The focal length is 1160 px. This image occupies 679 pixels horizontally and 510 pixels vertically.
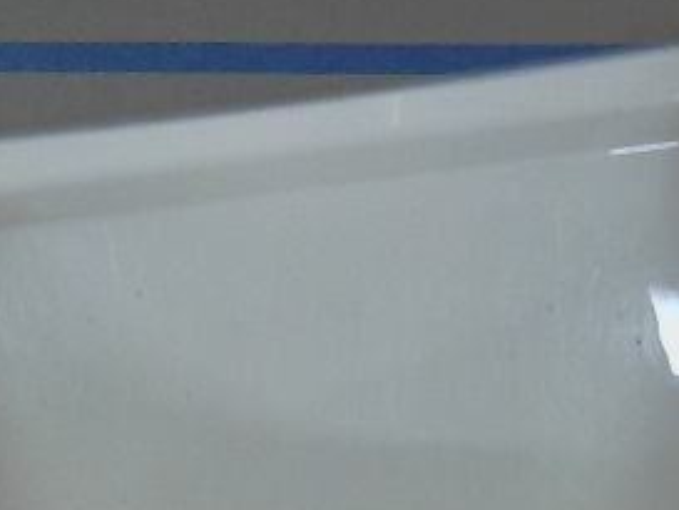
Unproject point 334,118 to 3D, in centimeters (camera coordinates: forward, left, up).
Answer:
(29.4, 0.1, 3.4)

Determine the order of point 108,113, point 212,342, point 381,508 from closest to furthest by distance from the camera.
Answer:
point 381,508, point 212,342, point 108,113

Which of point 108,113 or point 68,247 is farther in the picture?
point 108,113

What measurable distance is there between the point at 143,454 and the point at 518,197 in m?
0.109

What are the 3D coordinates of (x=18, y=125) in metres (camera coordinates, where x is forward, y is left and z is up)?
(0.307, 0.084, 0.034)

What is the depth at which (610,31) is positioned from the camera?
318mm

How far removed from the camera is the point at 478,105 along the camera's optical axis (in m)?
0.293

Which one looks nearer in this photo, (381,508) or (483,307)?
(381,508)

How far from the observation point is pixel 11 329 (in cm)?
27.5

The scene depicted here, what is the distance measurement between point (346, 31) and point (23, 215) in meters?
0.100

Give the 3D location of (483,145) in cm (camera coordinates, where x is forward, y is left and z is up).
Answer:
(29.0, -3.5, 2.7)

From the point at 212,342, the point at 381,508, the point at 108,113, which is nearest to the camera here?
the point at 381,508

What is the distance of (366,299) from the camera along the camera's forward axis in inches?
10.79

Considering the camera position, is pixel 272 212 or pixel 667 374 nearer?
pixel 667 374

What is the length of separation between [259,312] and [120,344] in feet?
0.111

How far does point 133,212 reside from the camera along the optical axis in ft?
0.945

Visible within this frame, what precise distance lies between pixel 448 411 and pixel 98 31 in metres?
0.146

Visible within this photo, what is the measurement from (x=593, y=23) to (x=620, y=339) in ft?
0.316

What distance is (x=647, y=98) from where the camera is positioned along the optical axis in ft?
0.958

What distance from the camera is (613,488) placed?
9.86 inches

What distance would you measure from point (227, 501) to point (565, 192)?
0.110m

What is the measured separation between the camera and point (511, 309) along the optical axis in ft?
0.890

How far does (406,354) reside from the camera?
10.50 inches
